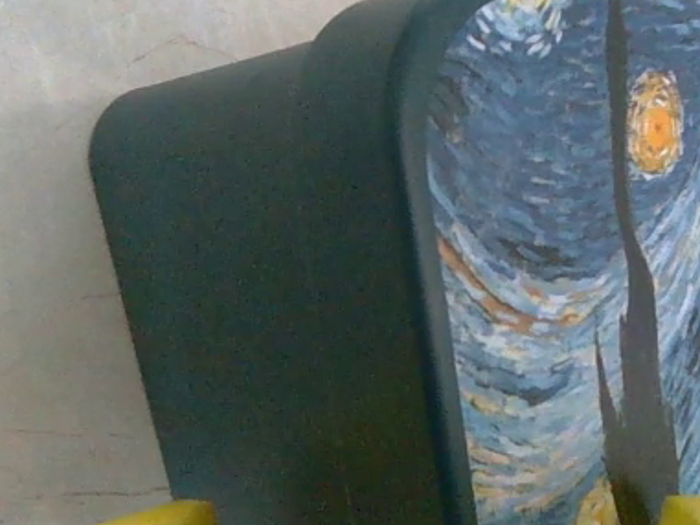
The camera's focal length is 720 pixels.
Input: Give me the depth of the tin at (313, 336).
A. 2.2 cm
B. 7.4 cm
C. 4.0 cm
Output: B
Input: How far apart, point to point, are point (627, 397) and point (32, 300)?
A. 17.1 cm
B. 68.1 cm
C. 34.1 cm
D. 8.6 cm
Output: D
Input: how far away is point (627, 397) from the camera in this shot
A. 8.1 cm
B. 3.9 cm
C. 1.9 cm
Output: A
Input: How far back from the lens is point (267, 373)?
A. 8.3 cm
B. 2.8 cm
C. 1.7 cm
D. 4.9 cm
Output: A
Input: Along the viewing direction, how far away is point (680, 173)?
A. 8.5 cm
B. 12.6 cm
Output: A
